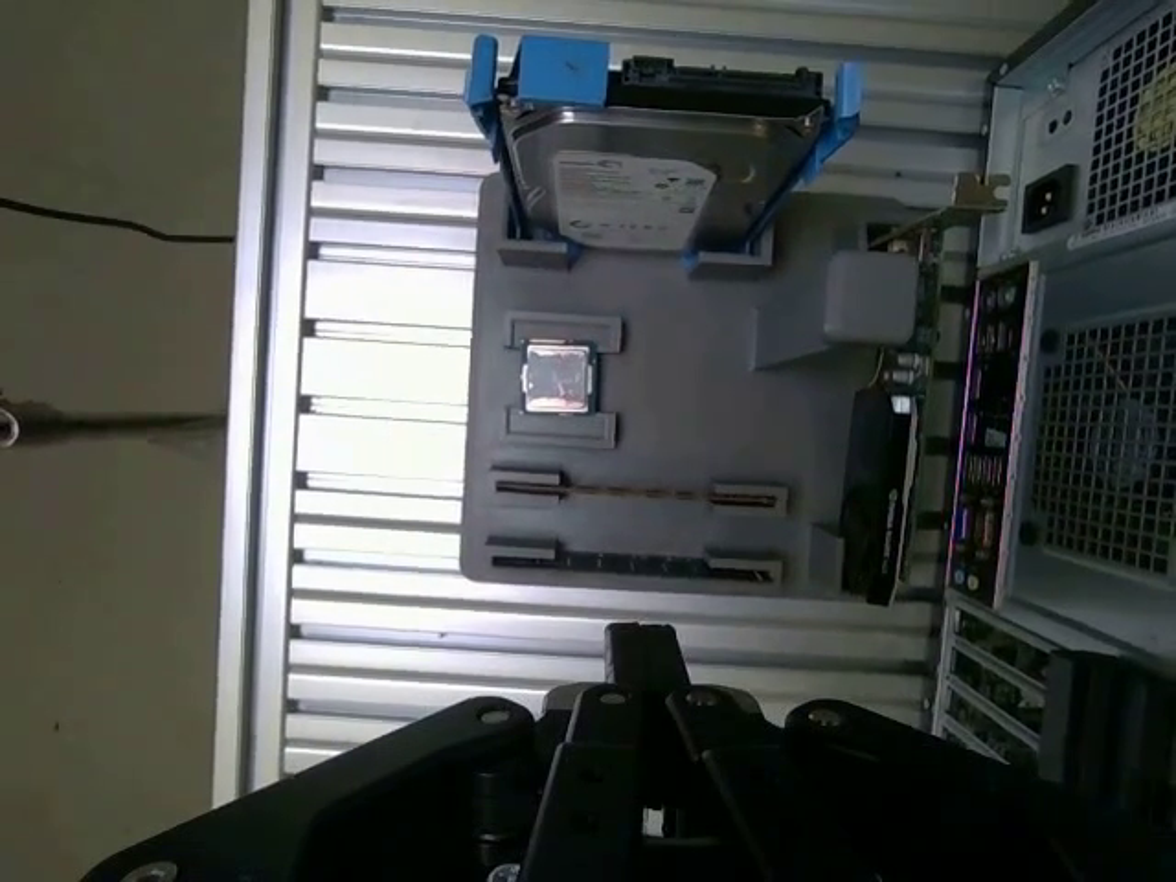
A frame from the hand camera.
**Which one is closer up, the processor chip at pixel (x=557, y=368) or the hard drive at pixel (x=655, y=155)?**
The hard drive is nearer.

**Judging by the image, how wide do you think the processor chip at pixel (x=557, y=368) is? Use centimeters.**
Somewhere near 3.5 centimeters.

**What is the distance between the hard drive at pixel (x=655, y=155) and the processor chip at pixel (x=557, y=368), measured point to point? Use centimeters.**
Estimated: 13.3 centimeters.

